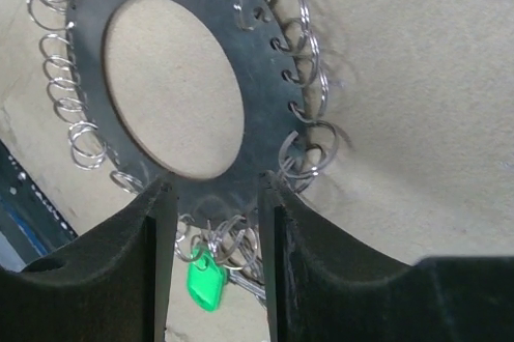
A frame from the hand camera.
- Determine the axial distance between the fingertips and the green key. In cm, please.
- 0.7 cm
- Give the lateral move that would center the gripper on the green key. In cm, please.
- left by 0.7 cm
